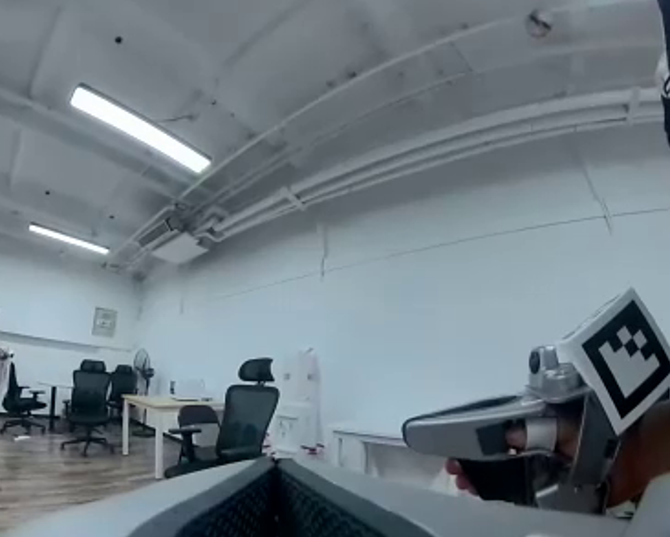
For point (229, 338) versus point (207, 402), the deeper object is point (229, 338).
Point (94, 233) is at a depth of 3.26 metres.
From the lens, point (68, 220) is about 2.83 metres away.
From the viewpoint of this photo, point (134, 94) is 2.03 metres away.
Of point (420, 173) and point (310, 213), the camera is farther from point (310, 213).
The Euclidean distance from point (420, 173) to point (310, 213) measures 1.19 metres.
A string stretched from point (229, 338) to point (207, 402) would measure 0.82 metres.
